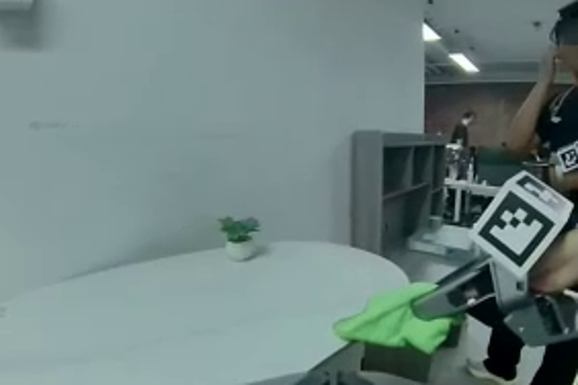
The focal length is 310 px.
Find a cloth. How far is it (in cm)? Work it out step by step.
Position in the image: (394, 316)
Edge pixels: (393, 349), (405, 284)
Apparent size = √((405 − 393)² + (349 − 284)²) = 66 px
Physical size ≈ 8.3 cm
Distance from the camera = focal length × physical size / apparent size = 310 × 8.3 / 66 = 39.0 cm
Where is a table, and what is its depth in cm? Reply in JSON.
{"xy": [76, 326], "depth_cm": 38.9}
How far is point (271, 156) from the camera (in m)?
0.95
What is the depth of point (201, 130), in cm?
74.5
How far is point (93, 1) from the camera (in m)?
0.47
